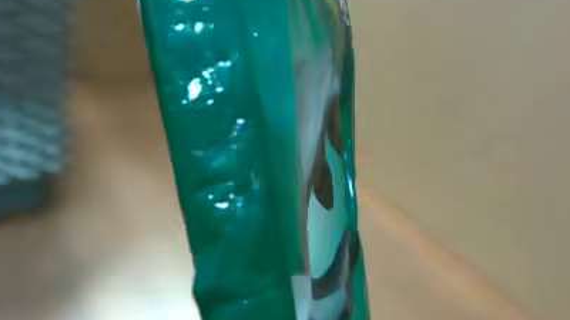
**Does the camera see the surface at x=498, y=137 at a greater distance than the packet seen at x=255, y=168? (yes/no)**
yes

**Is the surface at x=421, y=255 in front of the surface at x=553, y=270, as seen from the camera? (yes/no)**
no

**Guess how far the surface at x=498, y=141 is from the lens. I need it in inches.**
approximately 18 inches

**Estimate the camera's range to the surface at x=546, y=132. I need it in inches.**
approximately 17 inches

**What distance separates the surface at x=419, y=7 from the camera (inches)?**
approximately 20 inches

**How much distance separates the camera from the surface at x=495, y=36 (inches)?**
approximately 17 inches

